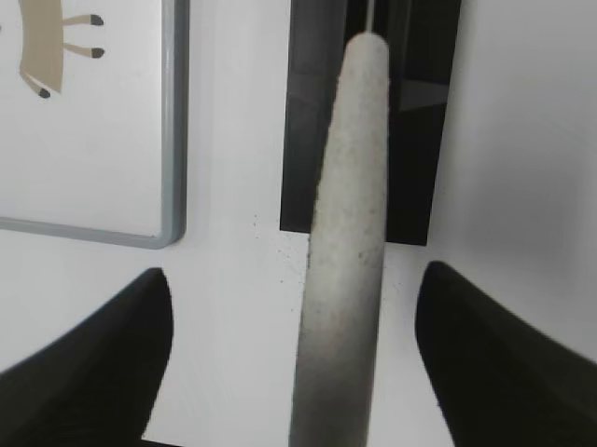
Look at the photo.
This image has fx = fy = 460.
How far should the hand move laterally to line up with the deer cartoon at pixel column 44, row 46?
Left: 5.1 inches
Along the approach axis only, how far from the fingertips to the deer cartoon at pixel column 44, row 46?
Approximately 6.2 inches
